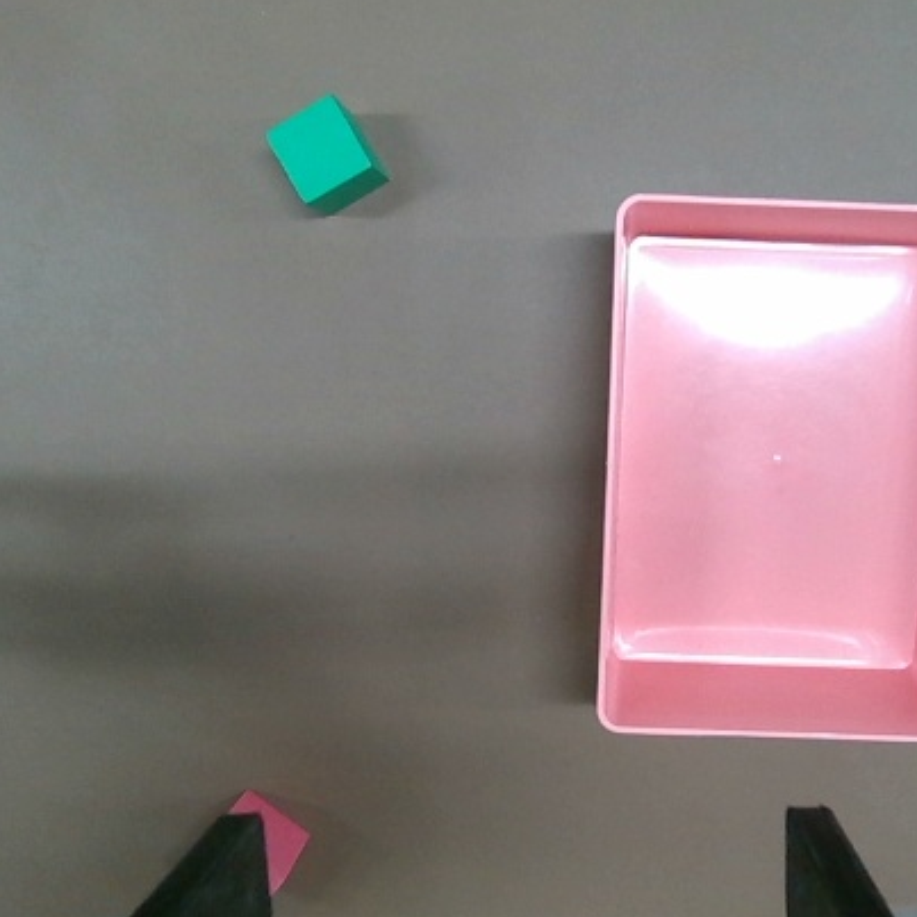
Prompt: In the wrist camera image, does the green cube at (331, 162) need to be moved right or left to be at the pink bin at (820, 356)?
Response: Right.

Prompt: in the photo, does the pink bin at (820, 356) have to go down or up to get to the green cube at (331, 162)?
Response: Up.

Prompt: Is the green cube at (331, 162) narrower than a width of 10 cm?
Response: Yes.

